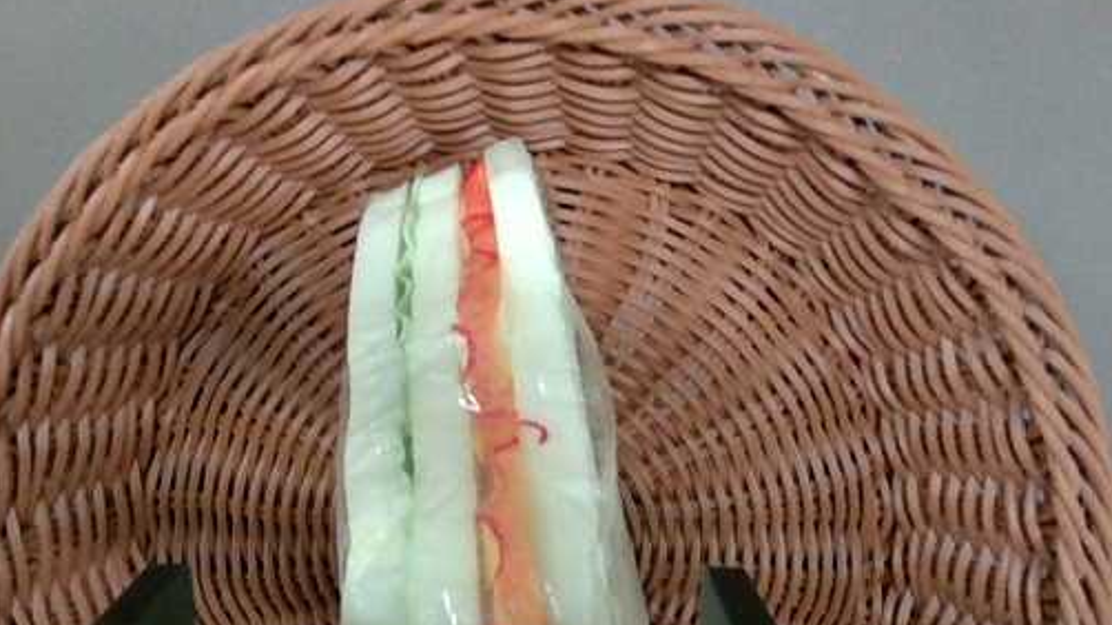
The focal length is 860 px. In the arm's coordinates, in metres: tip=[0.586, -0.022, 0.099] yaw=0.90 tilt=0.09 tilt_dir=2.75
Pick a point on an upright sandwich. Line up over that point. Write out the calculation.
Upright sandwich: at (479, 473)
Going straight down, the gripper lands at: (454, 581)
Error right in the image ≈ 0.005 m
Error up in the image ≈ 0.021 m
Image right, in the arm's axes = (cos(yaw), sin(yaw)) = (cos(0.90), sin(0.90)) = (0.622, 0.783)
Image up, in the arm's axes = (-sin(yaw), cos(yaw)) = (-0.783, 0.622)
Move = error right × image right + error up × image up = 0.005 × (0.622, 0.783) + 0.021 × (-0.783, 0.622) = (-0.013, 0.017) m
Target = tip + move = (0.586, -0.022) + (-0.013, 0.017) = (0.573, -0.005) m
Distance to move = √((-0.013)² + 0.017²) = 0.021 m
Lined up already (within 0.02 m)? 0.021 ≥ 0.02, so no
